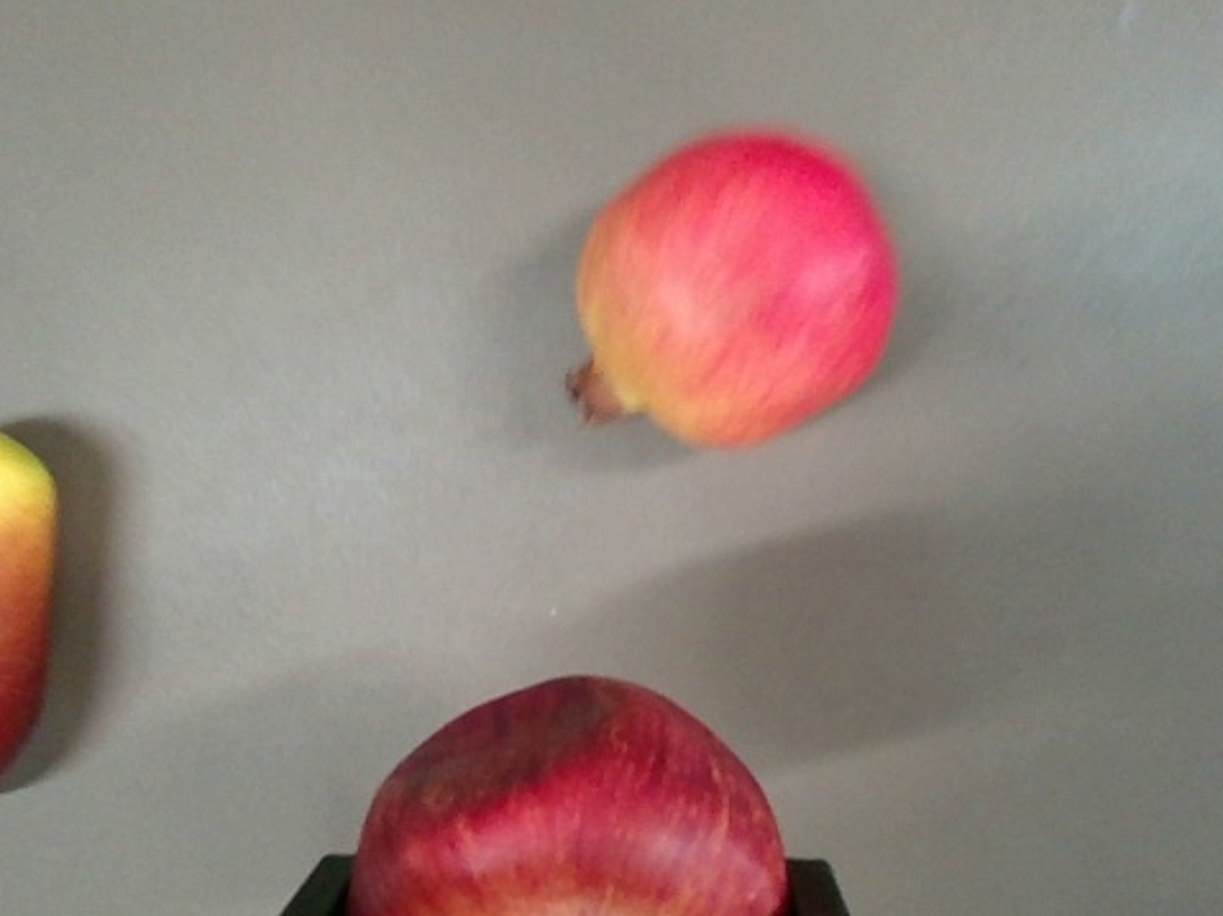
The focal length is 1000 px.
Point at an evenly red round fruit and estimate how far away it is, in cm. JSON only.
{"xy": [738, 280], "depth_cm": 21.4}
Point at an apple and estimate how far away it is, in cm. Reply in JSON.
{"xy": [566, 891], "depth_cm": 12.7}
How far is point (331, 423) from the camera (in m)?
0.292
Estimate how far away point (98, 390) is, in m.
0.293
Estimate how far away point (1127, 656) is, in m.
0.299
